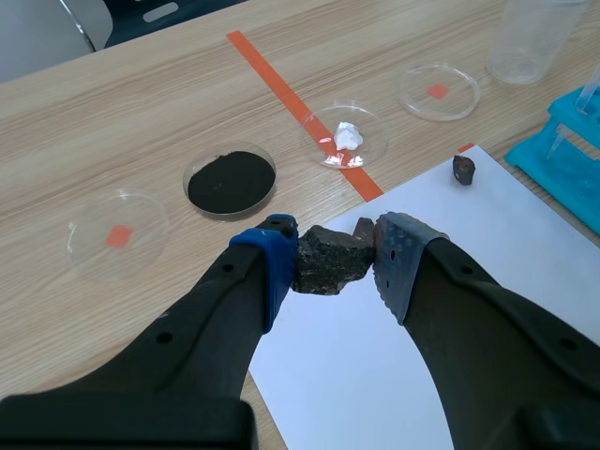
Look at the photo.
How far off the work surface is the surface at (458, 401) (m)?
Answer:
0.168
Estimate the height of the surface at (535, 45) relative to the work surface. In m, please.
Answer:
0.047
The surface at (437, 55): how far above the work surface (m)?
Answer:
0.000
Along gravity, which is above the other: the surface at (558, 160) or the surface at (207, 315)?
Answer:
surface at (207, 315)
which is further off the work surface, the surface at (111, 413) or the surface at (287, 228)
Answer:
surface at (111, 413)
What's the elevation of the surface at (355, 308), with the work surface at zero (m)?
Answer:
0.000
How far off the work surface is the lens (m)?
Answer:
0.278
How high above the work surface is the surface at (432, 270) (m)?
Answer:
0.179
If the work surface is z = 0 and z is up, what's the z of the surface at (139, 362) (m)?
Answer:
0.205
